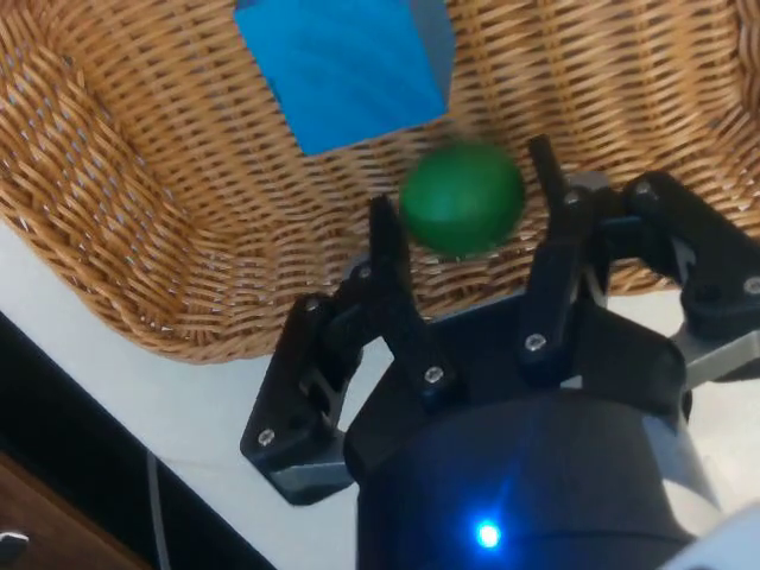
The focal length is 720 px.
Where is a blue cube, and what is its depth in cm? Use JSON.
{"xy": [346, 65], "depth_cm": 21.0}
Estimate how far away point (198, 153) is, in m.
0.309
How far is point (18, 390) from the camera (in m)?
0.594
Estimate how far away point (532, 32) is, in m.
0.253
